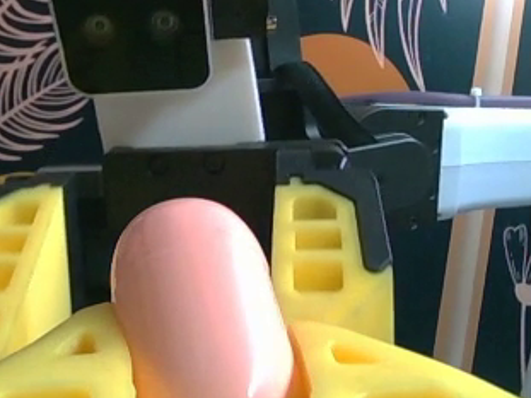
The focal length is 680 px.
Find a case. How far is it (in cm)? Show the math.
Location: (205, 354)
Endpoints: (133, 371), (294, 350)
Size in the image = √((294 − 133)² + (371 − 350)²) = 162 px
Actual size ≈ 1.9 cm
Distance from the camera = focal length × actual size / size in the image = 680 × 1.9 / 162 = 8.0 cm
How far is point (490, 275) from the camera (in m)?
0.75
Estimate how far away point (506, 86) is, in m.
0.77
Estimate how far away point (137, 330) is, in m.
0.08
